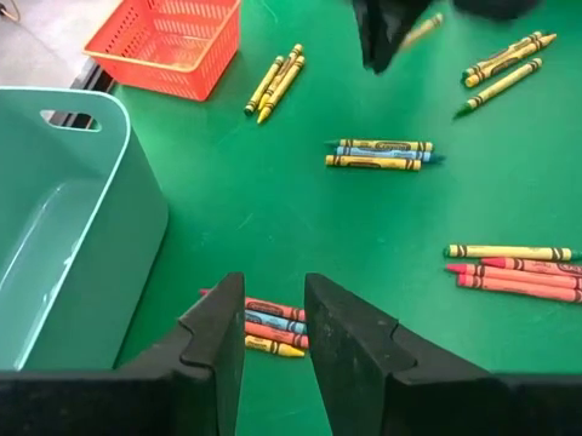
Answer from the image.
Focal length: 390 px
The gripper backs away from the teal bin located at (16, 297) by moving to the right.
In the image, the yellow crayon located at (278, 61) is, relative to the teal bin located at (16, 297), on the right.
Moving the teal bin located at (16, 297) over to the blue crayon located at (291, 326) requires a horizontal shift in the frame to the right.
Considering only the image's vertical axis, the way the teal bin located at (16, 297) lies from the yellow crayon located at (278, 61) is down.
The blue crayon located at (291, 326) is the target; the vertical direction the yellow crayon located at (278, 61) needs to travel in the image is down.
